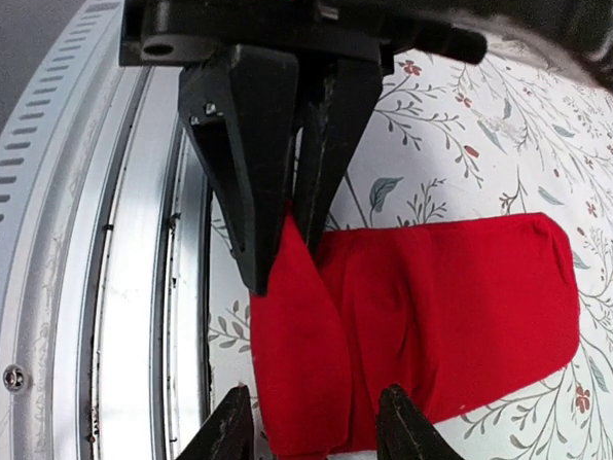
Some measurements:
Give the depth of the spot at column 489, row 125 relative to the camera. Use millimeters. 220 mm
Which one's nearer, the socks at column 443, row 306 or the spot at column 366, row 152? The socks at column 443, row 306
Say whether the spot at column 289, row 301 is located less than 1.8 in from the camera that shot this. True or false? False
